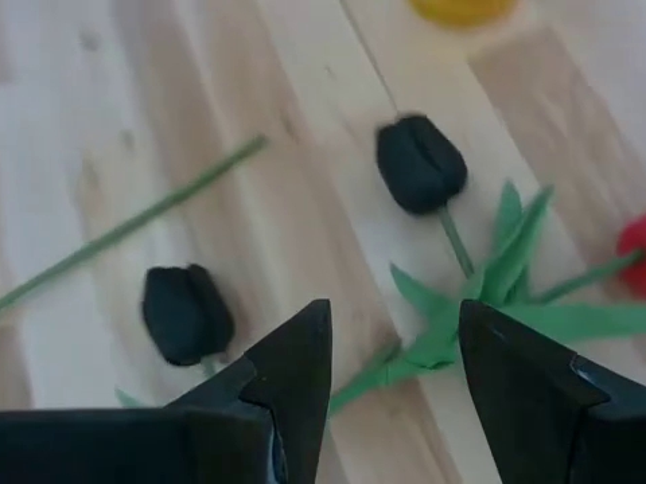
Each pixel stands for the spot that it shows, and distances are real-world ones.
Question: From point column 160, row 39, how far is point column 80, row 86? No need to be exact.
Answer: 2 inches

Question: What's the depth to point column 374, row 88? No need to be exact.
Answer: 9 inches

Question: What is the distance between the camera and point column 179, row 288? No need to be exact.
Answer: 8 inches

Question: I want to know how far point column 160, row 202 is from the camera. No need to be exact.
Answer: 9 inches

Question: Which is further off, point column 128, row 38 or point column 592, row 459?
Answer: point column 128, row 38

